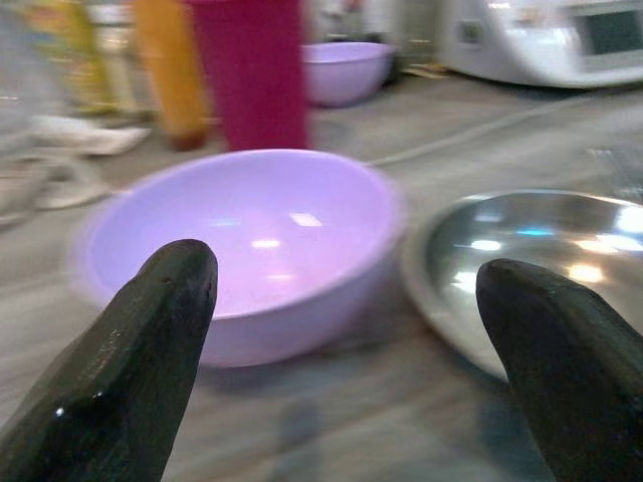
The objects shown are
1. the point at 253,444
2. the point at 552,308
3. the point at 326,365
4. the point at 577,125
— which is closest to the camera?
the point at 552,308

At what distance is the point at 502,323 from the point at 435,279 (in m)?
0.106

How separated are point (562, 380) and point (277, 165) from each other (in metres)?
0.190

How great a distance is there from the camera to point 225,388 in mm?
174

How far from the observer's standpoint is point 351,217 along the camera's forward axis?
8.09 inches

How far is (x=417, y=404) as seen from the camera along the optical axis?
16.1 centimetres

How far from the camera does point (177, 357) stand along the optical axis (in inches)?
2.92

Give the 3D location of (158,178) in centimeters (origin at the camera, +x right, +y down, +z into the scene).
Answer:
(-9.1, -3.4, 21.6)

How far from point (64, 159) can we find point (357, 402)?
1.090ft

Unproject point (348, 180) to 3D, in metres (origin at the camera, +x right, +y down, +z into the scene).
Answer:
(0.010, -0.032, 0.211)

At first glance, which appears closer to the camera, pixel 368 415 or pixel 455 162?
pixel 368 415

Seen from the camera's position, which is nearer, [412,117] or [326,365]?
[326,365]

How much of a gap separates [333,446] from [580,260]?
160 millimetres

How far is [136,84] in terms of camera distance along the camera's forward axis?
51.0cm

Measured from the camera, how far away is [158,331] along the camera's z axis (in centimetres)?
6.5

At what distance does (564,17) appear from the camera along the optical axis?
0.470 m

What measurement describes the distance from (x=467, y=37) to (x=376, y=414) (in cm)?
54.1

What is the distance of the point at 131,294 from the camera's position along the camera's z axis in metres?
0.071

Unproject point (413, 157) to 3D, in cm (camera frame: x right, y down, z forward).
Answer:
(7.7, -7.6, 36.6)

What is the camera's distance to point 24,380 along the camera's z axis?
0.610ft

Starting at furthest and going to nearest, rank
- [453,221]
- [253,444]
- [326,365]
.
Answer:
[453,221], [326,365], [253,444]

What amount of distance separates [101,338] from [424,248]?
6.39 inches

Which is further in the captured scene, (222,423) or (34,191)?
(34,191)
